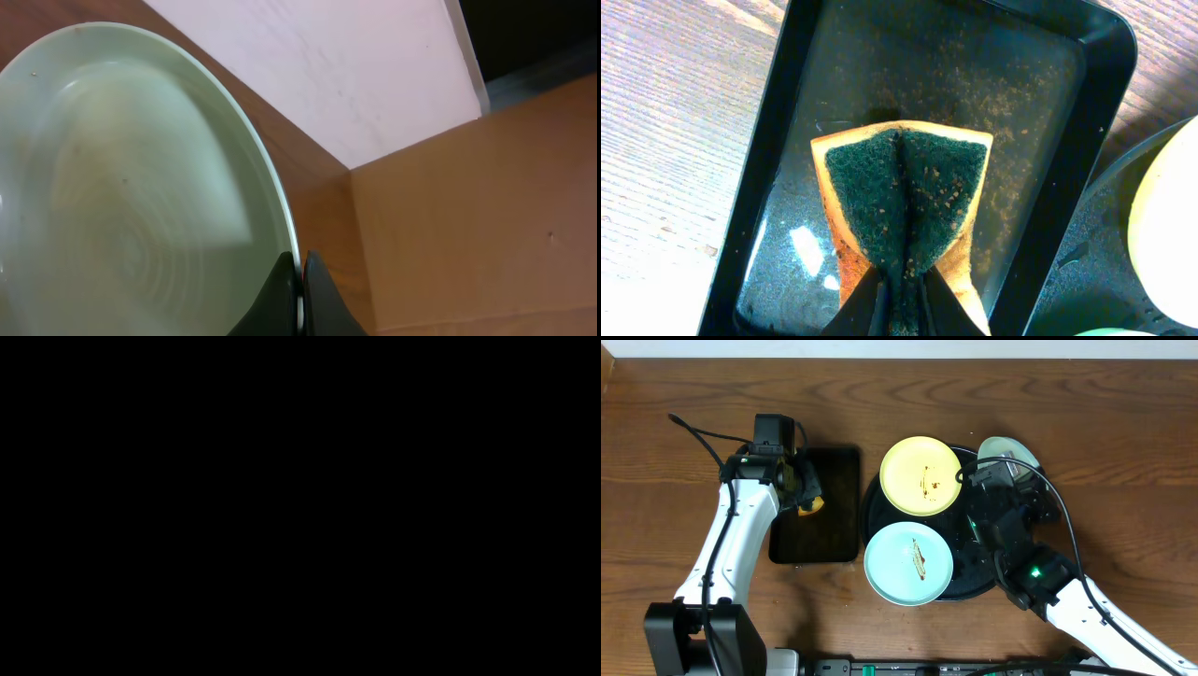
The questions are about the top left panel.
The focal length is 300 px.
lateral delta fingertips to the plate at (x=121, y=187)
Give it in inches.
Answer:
left: 2.9 in
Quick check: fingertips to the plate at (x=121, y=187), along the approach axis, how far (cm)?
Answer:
4.1 cm
